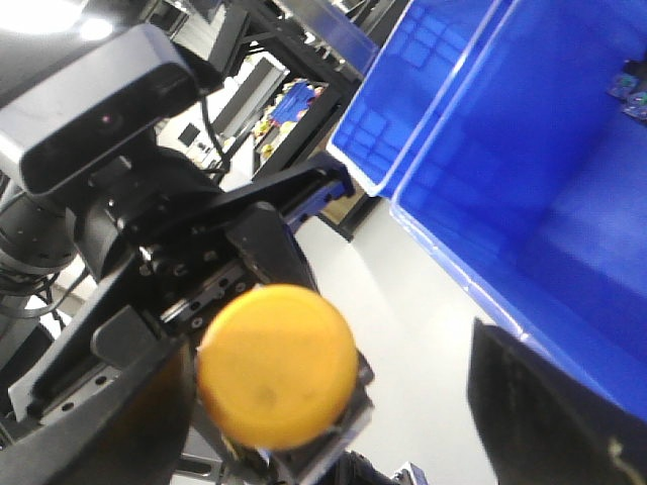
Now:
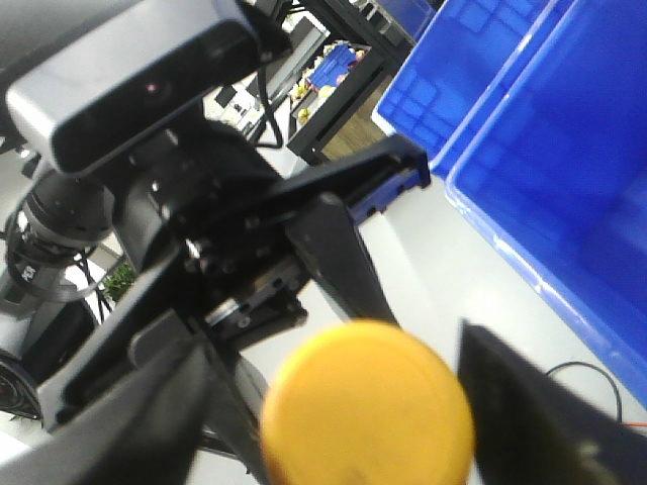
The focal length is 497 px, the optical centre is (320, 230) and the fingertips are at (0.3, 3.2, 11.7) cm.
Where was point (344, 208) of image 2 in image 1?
[277, 214]
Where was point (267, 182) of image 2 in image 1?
[210, 195]
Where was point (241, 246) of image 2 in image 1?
[189, 250]
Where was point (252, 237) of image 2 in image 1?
[198, 243]
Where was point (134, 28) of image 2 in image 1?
[88, 72]
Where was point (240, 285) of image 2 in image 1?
[190, 287]
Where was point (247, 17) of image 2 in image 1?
[184, 59]
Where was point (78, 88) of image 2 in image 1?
[42, 121]
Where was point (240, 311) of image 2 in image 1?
[190, 309]
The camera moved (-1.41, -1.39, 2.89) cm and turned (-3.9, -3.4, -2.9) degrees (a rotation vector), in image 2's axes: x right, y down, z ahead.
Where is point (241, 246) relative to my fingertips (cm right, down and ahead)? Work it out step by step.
Same point in image 1: (189, 250)
Lens distortion: small
With the camera's turn undone = (189, 250) rotated by (3.9, 3.4, 2.9) degrees = (220, 210)
Shift in y = 210 - 246 = -36 px
Pixels from centre = 210 - 230 = -20 px
Depth = (focal length × move down - pixels from centre × move ahead) / shift = (497 × (-1.39) - (-20) × 2.89) / (-36) = (-690.83 - (-57.8)) / (-36) = -633.03 / (-36) = 17.6 cm
Right of the camera = (x - centre x) × depth / focal length = (241 - 320) × 17.6 / 497 = -2.8 cm
Down from the camera = (y - centre y) × depth / focal length = (246 - 230) × 17.6 / 497 = 0.6 cm
From the fingertips = (right, down, depth) - fingertips = (-2.8, 0.6, 17.6) - (0.3, 3.2, 11.7) = (-3.1, -2.6, 5.9) cm
Would the fingertips close on that exact spot? no
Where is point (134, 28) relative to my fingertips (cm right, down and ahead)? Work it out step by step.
Same point in image 1: (88, 72)
Lens distortion: small, but the shift is too small to rely on once the turn is undone
Depth ≈ 15.1 cm
Right of the camera = (x - centre x) × depth / focal length = (134 - 320) × 15.1 / 497 = -5.7 cm
Down from the camera = (y - centre y) × depth / focal length = (28 - 230) × 15.1 / 497 = -6.1 cm
From the fingertips = (right, down, depth) - fingertips = (-5.7, -6.1, 15.1) - (0.3, 3.2, 11.7) = (-6.0, -9.3, 3.4) cm
Would the fingertips close on that exact spot? no
